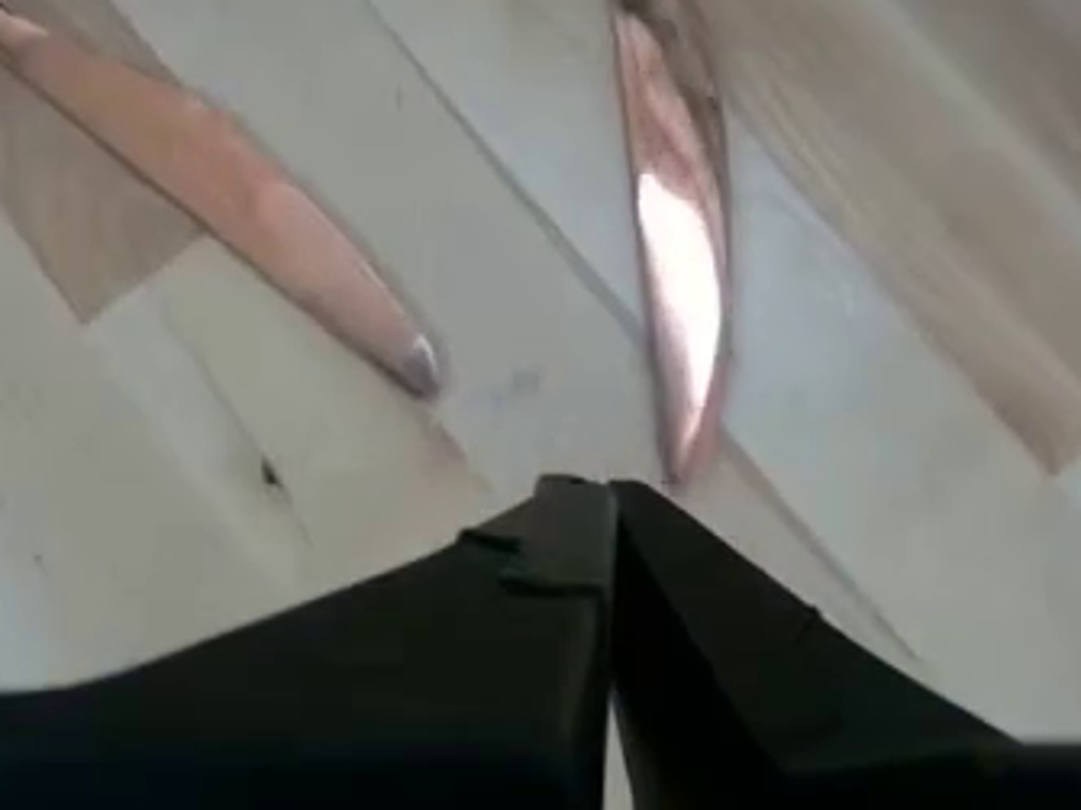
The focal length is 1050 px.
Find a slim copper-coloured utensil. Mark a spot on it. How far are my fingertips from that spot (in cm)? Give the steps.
Where the fingertips would meet: pixel (615, 526), depth ≈ 10.9 cm
Slim copper-coloured utensil: pixel (676, 127), depth ≈ 22.2 cm
Ahead = object depth − fingertip depth = 22.2 − 10.9 = 11.3 cm
Right of the fingertips ≈ 2.4 cm
Down from the fingertips ≈ -6.5 cm
Straight-line distance = √(ahead² + right² + down²) = √(11.3² + 2.4² + (-6.5)²) = 13.3 cm
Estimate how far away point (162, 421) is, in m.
0.22
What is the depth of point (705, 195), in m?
0.22
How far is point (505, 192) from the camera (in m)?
0.22
